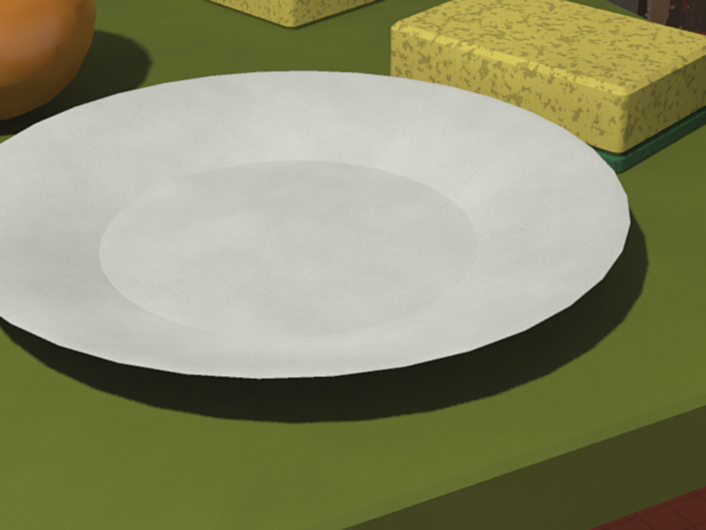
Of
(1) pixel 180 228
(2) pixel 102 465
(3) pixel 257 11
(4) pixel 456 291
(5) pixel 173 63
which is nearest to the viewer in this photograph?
(2) pixel 102 465

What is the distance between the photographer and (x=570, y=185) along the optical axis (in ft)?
1.368

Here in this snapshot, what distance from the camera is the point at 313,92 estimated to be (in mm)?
480

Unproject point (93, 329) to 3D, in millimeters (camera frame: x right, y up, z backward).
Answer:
(-63, -16, -348)

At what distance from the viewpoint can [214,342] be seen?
35.2 cm

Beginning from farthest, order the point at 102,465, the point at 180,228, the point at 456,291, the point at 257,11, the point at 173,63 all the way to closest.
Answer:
the point at 257,11 > the point at 173,63 > the point at 180,228 > the point at 456,291 > the point at 102,465

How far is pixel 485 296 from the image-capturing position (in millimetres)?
371

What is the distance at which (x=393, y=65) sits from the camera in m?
0.507

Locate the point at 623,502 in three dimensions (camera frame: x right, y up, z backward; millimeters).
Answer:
(66, -58, -349)

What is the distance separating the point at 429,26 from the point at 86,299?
184mm

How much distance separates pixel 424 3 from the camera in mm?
612

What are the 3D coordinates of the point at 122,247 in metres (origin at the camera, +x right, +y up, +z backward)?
(-0.066, 0.005, -0.408)

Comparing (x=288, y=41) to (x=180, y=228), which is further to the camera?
(x=288, y=41)

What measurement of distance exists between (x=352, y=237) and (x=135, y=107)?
9.9cm

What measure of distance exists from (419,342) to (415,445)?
0.026 metres

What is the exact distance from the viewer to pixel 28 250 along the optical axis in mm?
390

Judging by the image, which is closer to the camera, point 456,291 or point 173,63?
point 456,291

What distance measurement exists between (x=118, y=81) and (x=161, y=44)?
0.137 ft

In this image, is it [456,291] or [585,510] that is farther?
[456,291]

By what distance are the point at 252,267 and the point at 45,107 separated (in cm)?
15.1

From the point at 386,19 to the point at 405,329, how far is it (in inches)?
10.34

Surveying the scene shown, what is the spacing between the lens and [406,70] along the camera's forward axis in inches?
19.80

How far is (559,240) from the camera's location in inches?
15.39
